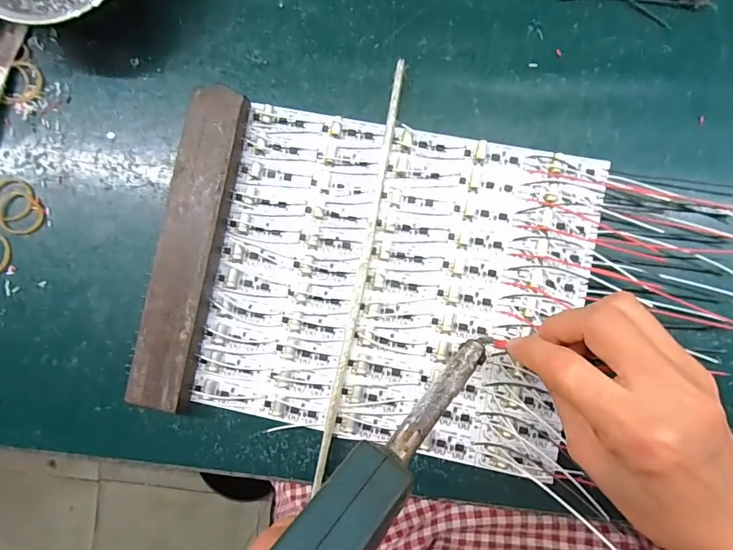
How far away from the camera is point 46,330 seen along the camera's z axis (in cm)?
27.1

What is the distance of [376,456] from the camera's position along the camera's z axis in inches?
6.52

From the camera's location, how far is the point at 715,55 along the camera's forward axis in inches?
10.19

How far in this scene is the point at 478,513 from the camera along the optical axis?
0.994 feet

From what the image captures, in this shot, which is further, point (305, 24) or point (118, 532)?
point (118, 532)

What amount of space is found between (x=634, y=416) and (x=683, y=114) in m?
0.200

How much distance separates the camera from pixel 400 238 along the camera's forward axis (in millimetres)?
259

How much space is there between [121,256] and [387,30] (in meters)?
0.227

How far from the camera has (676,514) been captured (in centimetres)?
17.0

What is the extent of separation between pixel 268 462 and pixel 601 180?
27.1 cm

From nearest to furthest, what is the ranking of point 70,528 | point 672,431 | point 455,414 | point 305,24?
1. point 672,431
2. point 455,414
3. point 305,24
4. point 70,528

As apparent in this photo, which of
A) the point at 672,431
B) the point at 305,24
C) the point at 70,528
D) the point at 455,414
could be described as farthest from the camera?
the point at 70,528

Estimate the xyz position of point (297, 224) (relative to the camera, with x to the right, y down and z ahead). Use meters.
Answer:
(-0.044, -0.032, 0.266)

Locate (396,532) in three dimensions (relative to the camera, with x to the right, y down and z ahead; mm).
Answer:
(25, 214, 340)

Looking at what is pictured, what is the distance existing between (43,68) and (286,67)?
164 mm

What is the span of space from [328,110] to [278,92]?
0.035 m

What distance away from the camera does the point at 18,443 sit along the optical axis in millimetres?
268

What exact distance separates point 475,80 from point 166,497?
1.133m

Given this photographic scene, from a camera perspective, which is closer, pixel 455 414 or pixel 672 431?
pixel 672 431

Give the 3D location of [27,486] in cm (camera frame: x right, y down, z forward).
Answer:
(-83.1, 52.0, 100.9)

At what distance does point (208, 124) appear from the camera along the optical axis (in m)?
0.257

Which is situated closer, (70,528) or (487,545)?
(487,545)

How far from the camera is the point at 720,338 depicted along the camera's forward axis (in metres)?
0.245
